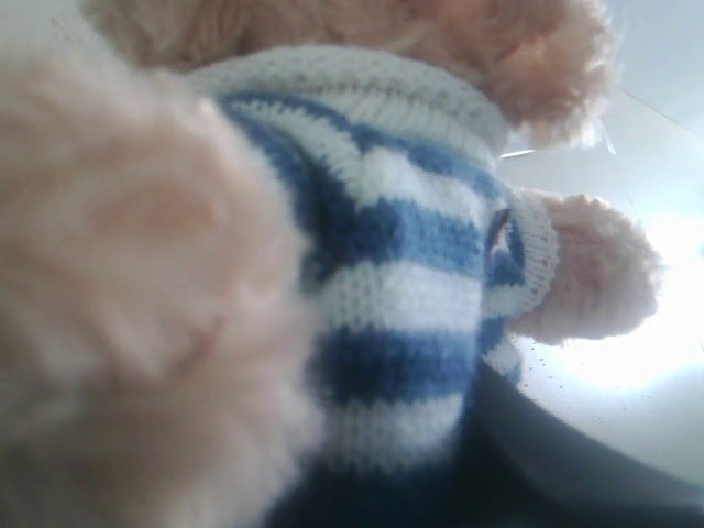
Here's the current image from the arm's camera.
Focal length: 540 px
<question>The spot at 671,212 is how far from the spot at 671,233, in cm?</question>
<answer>8.4 centimeters</answer>
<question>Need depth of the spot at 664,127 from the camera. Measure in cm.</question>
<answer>133.4 centimeters</answer>
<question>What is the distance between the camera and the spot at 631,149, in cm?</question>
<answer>103.4 centimeters</answer>
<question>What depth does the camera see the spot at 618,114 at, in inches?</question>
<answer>42.9 inches</answer>
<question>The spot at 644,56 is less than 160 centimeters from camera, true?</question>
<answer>yes</answer>
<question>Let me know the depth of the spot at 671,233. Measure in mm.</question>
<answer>948 millimeters</answer>
